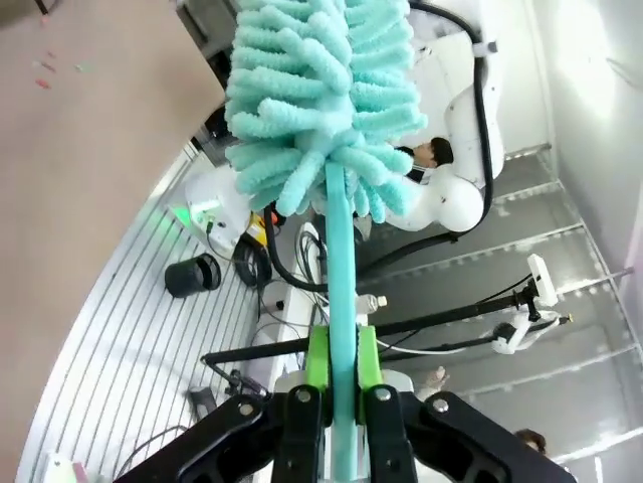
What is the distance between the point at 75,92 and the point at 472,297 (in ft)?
9.07

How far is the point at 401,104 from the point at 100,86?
1.931 ft

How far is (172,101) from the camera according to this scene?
67.2cm

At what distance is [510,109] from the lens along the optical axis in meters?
3.00

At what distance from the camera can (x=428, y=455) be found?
3.76 inches

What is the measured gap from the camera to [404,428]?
9.1cm

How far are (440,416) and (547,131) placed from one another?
386.8cm

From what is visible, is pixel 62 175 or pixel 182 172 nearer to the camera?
pixel 62 175

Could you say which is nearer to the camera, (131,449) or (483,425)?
(483,425)

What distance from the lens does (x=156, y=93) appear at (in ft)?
2.07

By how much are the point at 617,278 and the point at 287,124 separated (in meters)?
2.94

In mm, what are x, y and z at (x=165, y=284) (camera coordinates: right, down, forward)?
(-344, 81, 744)

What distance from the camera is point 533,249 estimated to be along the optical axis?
8.548 feet

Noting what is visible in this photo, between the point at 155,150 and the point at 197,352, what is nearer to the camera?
the point at 155,150

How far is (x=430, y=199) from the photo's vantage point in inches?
28.90

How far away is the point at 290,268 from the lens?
108.7 cm

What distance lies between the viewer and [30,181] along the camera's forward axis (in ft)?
1.20

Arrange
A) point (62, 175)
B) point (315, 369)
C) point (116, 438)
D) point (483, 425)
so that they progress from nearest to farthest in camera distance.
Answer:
point (483, 425), point (315, 369), point (62, 175), point (116, 438)

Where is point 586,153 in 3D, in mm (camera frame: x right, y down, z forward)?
(2098, -746, 2296)

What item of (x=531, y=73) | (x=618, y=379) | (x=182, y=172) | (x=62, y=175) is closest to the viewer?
(x=62, y=175)

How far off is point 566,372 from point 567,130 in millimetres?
2026

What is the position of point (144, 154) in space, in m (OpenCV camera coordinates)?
(-0.316, -0.164, 0.580)

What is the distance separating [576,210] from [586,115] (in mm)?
868
